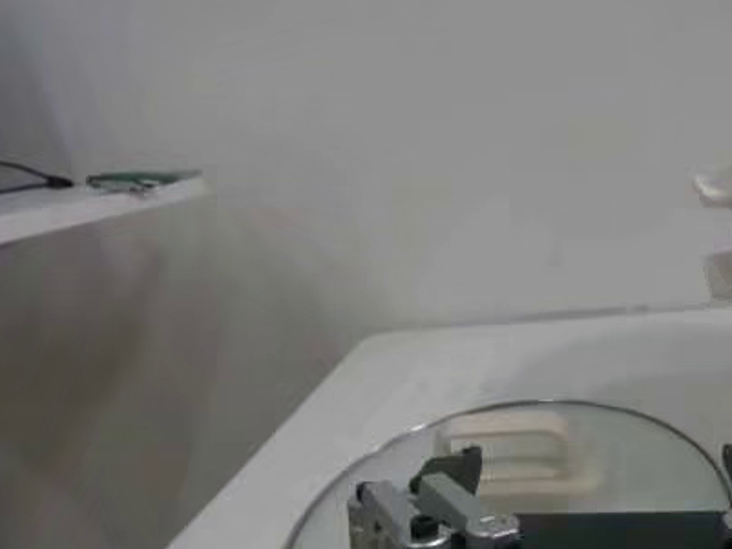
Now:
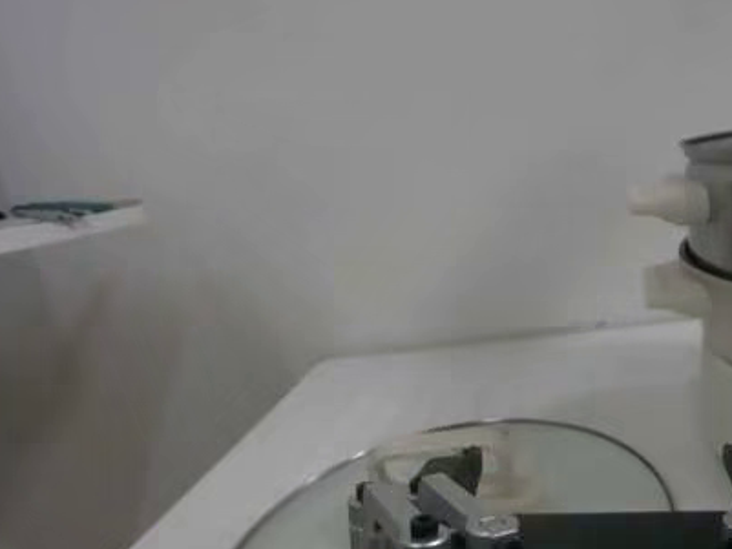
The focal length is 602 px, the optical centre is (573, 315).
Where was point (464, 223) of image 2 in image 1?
[513, 203]
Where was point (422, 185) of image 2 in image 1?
[473, 163]
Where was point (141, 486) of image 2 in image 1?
[191, 448]
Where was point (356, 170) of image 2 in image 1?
[408, 147]
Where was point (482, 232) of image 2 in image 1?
[531, 212]
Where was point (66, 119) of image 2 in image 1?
[129, 89]
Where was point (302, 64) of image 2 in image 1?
[358, 39]
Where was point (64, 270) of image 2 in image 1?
[124, 238]
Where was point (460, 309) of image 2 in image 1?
[506, 288]
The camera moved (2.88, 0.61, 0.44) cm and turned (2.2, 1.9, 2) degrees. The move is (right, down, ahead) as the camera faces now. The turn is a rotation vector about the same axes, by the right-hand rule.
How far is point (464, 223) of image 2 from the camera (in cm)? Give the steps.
Same point in image 1: (513, 203)
Lens distortion: small
With the camera's turn undone = (513, 203) rotated by (-2.2, -1.9, -2) degrees = (490, 229)
Shift in x = 490 - 464 = 26 px
Pixels from centre = 490 - 573 = -83 px
Depth = (focal length · move right - pixels from centre · move ahead) / shift = (602 · 2.88 - (-83) · 0.44) / 26 = (1733.76 - (-36.52)) / 26 = 1770.28 / 26 = 68.1 cm
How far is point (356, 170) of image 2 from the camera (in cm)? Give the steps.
Same point in image 1: (408, 147)
Lens distortion: small
With the camera's turn undone = (408, 147) rotated by (-2.2, -1.9, -2) degrees = (383, 176)
Shift in x = 383 - 356 = 27 px
Pixels from centre = 383 - 573 = -190 px
Depth = (focal length · move right - pixels from centre · move ahead) / shift = (602 · 2.88 - (-190) · 0.44) / 27 = (1733.76 - (-83.6)) / 27 = 1817.36 / 27 = 67.3 cm
